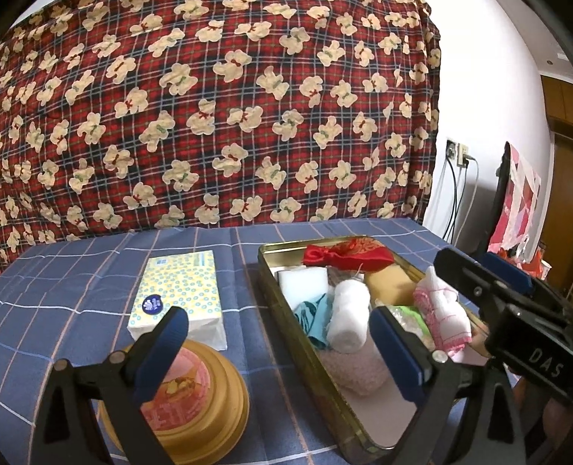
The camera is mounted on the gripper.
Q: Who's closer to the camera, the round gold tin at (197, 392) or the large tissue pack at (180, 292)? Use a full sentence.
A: Of the round gold tin at (197, 392) and the large tissue pack at (180, 292), the lower depth value goes to the round gold tin.
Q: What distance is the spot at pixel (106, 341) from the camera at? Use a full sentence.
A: The range from the camera to the spot at pixel (106, 341) is 0.180 m.
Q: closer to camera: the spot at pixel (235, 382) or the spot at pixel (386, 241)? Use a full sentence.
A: The nearer to the camera, of the spot at pixel (235, 382) and the spot at pixel (386, 241), is the spot at pixel (235, 382).
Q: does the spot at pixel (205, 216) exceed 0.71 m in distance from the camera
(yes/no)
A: no
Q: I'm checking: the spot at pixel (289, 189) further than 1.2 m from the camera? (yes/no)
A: no
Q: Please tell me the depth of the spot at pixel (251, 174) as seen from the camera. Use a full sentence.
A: The spot at pixel (251, 174) appears at a camera distance of 0.493 m.
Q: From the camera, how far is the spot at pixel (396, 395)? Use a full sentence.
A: The camera is separated from the spot at pixel (396, 395) by 0.154 m.
